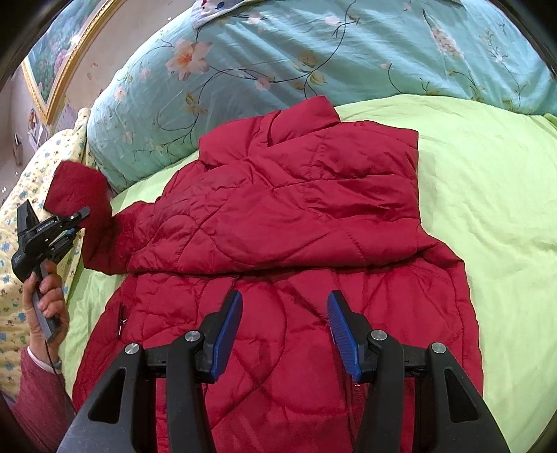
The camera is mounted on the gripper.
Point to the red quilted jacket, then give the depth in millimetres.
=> (x=279, y=244), 190 mm
